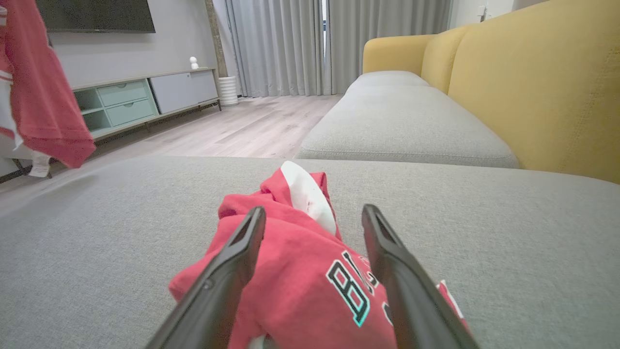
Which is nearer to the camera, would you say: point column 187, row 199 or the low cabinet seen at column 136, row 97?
Point column 187, row 199
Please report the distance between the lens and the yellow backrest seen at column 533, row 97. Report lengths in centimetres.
54.2 centimetres
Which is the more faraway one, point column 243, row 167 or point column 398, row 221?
Point column 243, row 167
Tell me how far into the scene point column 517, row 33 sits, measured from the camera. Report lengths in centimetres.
64.6 centimetres
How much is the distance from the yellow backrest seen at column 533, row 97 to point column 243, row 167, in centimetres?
68.2 centimetres
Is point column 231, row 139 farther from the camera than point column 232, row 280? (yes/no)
Yes
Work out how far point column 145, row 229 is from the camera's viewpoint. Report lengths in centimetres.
28.9 centimetres
